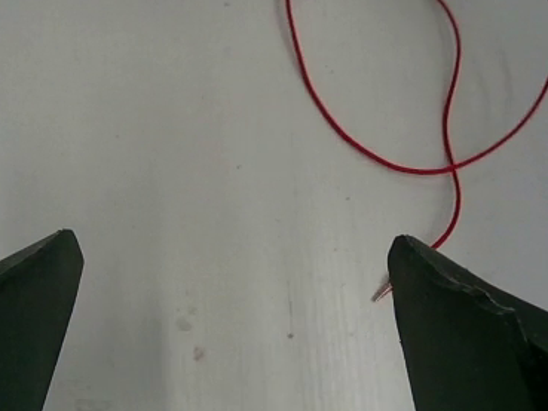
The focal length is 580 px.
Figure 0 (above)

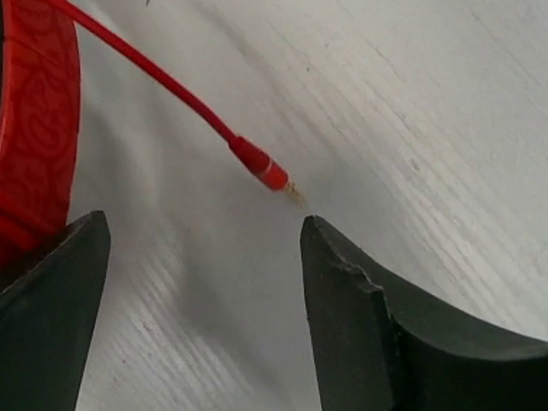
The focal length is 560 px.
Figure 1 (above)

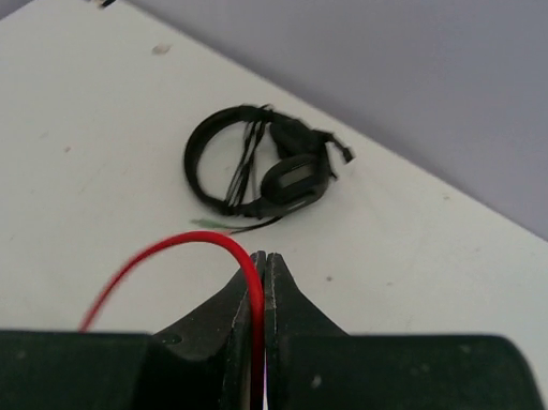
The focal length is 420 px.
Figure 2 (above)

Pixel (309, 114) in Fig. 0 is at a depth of 12.9in.
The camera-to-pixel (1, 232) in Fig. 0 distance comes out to 10.0in.
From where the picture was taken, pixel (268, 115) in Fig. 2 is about 22.6in away.
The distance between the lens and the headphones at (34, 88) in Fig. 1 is 4.9in.
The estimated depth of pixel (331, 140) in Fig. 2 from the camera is 20.6in.
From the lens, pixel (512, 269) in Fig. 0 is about 14.2in away.
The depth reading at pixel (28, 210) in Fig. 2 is 21.7in.
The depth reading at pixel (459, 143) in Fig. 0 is 14.4in.
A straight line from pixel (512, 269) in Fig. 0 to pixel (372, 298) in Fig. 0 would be 4.1in long.
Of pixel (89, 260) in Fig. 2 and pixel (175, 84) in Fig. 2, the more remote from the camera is pixel (175, 84) in Fig. 2.
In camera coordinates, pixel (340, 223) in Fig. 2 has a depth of 21.7in.
